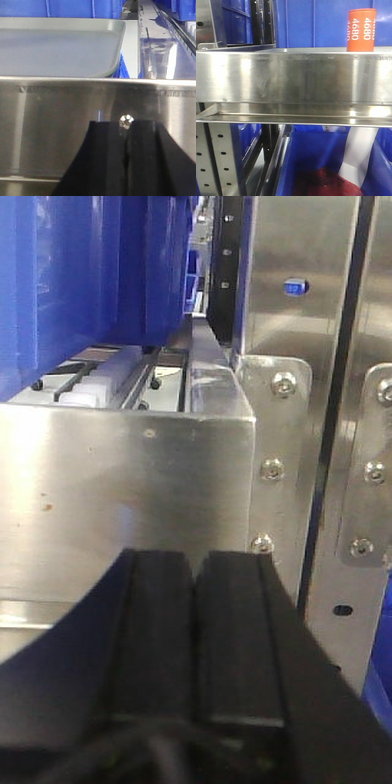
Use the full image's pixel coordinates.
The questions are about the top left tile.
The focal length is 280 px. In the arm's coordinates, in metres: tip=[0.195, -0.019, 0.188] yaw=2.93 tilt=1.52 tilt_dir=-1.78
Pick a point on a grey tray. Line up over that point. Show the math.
Grey tray: pixel (53, 49)
Spot straight below the gripper: (122, 133)
Offset right in the image ~ -0.075 m
Offset up in the image ~ 0.198 m
Image right, in the arm's axes = (cos(yaw), sin(yaw)) = (cos(2.93), sin(2.93)) = (-0.978, 0.210)
Image up, in the arm's axes = (-sin(yaw), cos(yaw)) = (-0.210, -0.978)
Move = offset right * image right + offset up * image up = -0.075 * (-0.978, 0.210) + 0.198 * (-0.210, -0.978) = (0.032, -0.209) m
Target = tip + move = (0.195, -0.019) + (0.032, -0.209) = (0.227, -0.228) m
Distance to move = sqrt(0.032**2 + (-0.209)**2) = 0.211 m
Lined up before moving (within 0.02 m)? 0.211 >= 0.02, so no
